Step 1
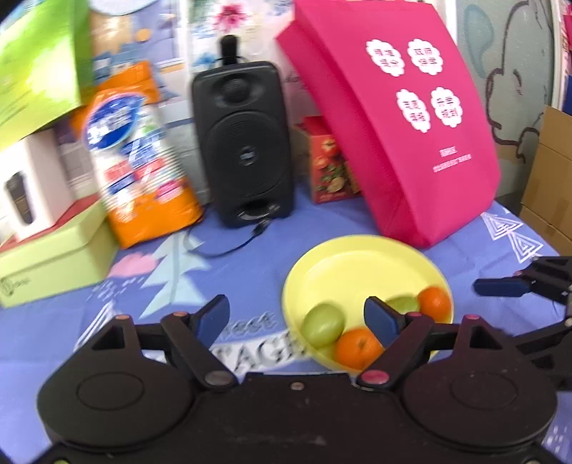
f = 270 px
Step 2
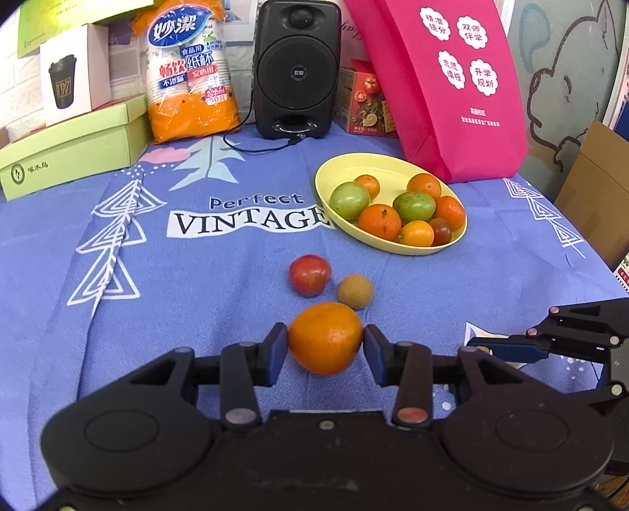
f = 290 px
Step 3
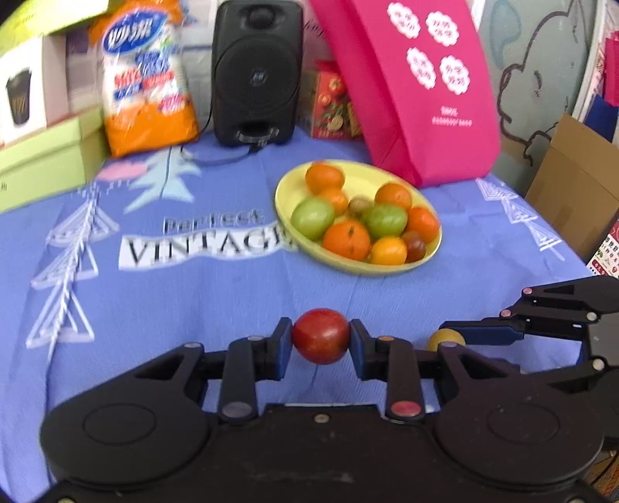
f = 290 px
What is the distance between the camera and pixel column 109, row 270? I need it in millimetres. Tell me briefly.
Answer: About 199 millimeters.
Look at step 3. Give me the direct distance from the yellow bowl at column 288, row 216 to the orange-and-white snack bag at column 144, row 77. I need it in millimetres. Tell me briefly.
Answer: Around 305 millimeters.
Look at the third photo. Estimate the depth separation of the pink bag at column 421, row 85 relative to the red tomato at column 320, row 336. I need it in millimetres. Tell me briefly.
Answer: 217 millimeters more distance.
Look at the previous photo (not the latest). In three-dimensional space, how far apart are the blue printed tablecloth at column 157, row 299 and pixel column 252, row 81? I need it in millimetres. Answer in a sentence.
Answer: I get 337 millimeters.
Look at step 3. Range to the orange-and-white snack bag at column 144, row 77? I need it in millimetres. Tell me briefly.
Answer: Somewhere near 293 millimeters.
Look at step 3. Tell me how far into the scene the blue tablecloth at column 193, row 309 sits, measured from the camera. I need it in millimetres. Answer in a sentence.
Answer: I'd estimate 194 millimeters.
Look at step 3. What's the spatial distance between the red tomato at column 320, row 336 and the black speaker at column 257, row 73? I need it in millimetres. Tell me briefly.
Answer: 348 millimeters
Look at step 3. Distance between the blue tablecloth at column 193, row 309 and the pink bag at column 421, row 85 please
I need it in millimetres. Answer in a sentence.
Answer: My estimate is 411 millimeters.
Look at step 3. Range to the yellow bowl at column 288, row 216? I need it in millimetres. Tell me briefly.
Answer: Close to 274 millimeters.
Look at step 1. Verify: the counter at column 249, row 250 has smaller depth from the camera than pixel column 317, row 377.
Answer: no
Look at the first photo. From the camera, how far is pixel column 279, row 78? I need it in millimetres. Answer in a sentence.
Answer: I'd say 296 millimeters.
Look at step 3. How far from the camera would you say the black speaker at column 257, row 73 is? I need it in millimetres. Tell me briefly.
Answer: Estimated at 323 millimeters.
